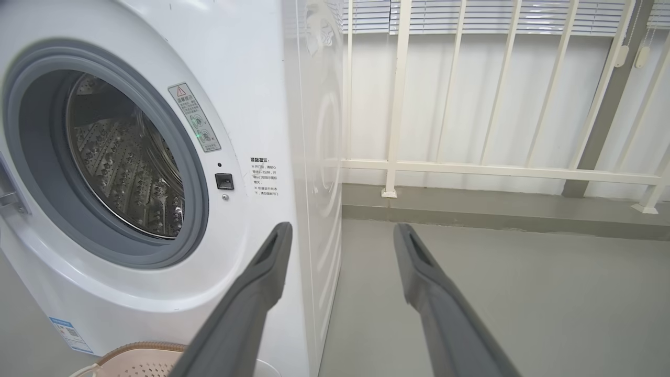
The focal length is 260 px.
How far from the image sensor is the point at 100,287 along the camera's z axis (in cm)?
47.7

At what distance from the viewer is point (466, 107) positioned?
45.28 inches

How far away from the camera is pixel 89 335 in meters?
0.551

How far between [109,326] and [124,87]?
0.491 metres

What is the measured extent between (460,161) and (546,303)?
722 millimetres

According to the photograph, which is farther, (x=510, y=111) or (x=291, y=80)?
(x=510, y=111)

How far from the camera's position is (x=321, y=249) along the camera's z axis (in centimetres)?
50.0

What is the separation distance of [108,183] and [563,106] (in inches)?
64.21

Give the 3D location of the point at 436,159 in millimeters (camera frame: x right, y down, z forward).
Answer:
(497, -251, 1237)

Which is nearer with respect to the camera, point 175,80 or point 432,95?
point 175,80

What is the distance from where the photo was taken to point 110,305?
1.564 ft

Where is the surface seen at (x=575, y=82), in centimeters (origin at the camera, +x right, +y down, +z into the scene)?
(98.3, -52.5, 98.4)

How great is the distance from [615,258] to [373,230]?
3.153 ft

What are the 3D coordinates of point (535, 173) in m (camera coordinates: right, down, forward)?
(0.929, -0.176, 1.153)

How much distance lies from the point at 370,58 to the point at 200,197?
108.0cm

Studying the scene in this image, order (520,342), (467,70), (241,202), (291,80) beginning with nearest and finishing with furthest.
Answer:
1. (291,80)
2. (241,202)
3. (520,342)
4. (467,70)

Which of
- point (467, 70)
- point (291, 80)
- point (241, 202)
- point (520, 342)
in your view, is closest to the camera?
point (291, 80)

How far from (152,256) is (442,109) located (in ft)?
4.075

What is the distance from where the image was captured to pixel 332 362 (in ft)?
2.020

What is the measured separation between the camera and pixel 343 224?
1.221 metres

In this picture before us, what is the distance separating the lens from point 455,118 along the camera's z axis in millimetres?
1178

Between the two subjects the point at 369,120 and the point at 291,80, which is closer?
the point at 291,80

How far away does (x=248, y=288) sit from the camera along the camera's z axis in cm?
7.6
